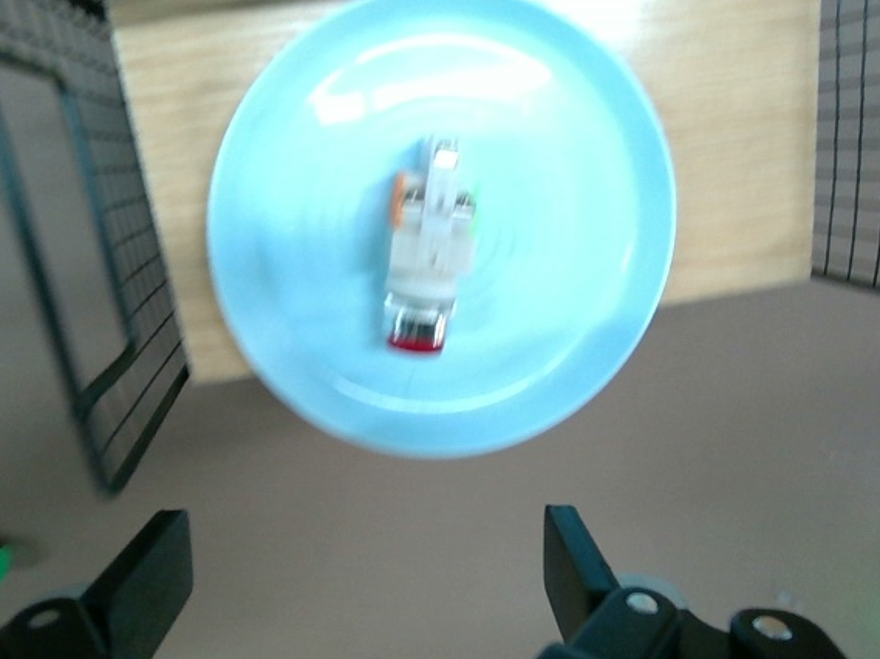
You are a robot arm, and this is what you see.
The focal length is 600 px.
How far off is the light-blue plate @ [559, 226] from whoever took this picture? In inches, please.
10.0 in.
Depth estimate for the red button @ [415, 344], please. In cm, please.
22.8 cm.
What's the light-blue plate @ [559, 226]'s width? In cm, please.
18.3 cm.
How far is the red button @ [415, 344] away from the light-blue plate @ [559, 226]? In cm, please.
8.2 cm.
